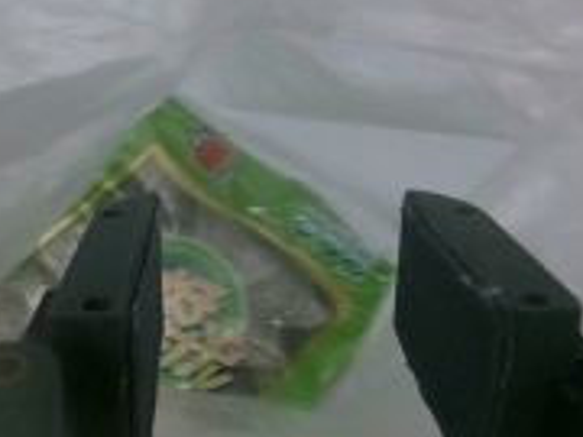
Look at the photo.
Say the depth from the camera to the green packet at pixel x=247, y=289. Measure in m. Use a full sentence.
The green packet at pixel x=247, y=289 has a depth from the camera of 0.231 m.
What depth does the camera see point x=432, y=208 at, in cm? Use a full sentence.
In camera coordinates, point x=432, y=208 has a depth of 9.8 cm.
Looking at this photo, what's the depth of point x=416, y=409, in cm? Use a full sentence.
In camera coordinates, point x=416, y=409 has a depth of 22.2 cm.
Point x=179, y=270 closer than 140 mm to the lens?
no
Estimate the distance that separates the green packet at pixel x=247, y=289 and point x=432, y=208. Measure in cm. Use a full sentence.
The green packet at pixel x=247, y=289 and point x=432, y=208 are 13.9 cm apart.
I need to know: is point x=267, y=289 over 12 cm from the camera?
yes
